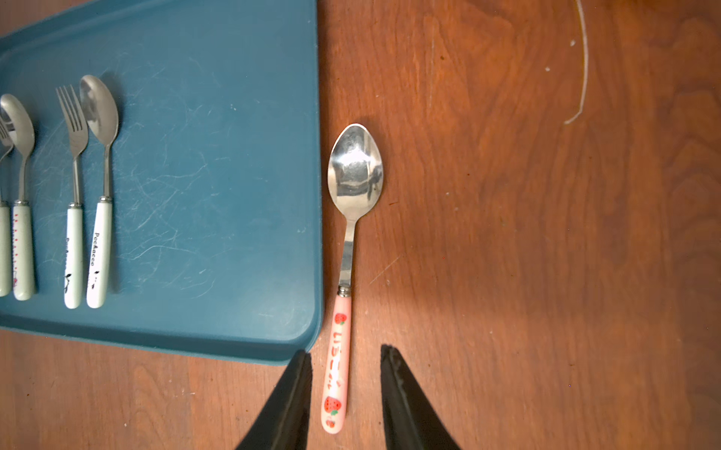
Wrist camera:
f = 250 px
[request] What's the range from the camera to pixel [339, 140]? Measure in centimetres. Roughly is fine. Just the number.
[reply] 15
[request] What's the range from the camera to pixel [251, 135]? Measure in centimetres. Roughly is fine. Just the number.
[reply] 18
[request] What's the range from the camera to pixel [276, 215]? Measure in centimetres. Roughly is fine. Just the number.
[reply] 17
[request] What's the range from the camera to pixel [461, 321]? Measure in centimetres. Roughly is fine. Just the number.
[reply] 14
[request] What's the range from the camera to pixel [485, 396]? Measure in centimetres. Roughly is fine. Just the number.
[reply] 14
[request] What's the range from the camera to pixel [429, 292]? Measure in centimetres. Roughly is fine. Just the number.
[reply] 15
